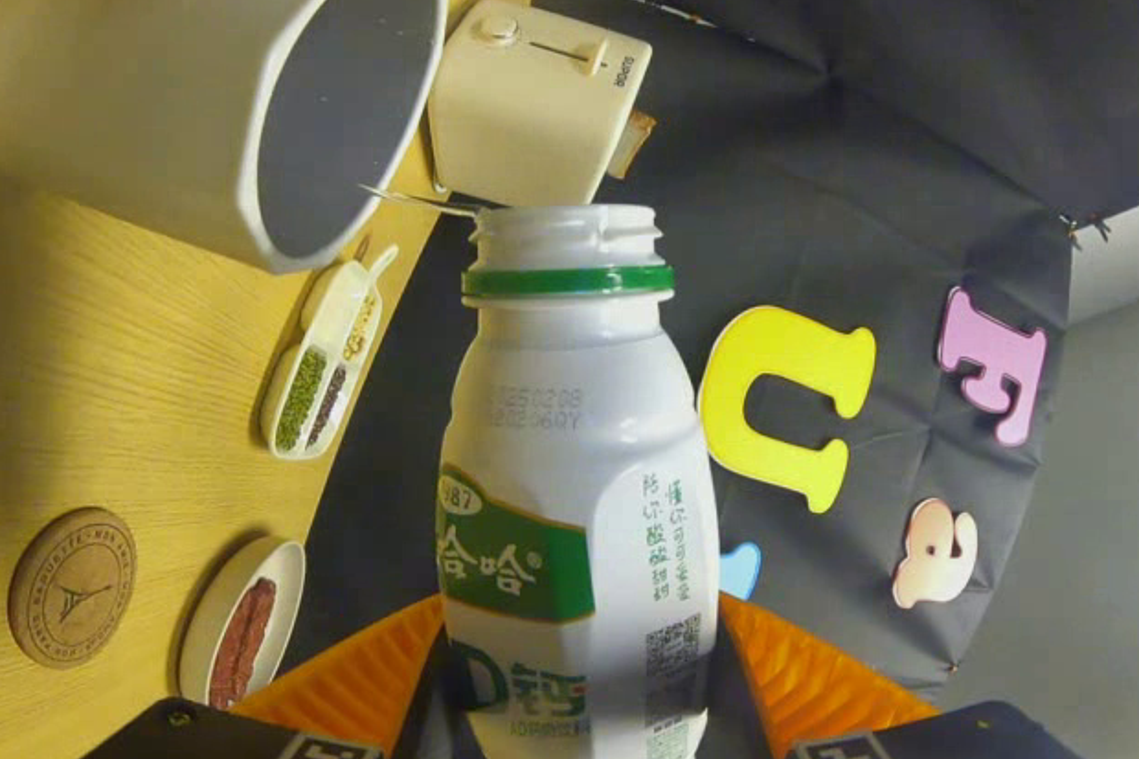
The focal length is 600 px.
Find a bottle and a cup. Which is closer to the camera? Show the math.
Bottle: pixel (574, 515), depth ≈ 9.4 cm
Cup: pixel (190, 87), depth ≈ 7.0 cm
Depths: 7.0 < 9.4
Answer: cup
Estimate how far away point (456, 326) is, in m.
0.798
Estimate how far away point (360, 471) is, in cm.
74.7
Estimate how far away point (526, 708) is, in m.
0.101
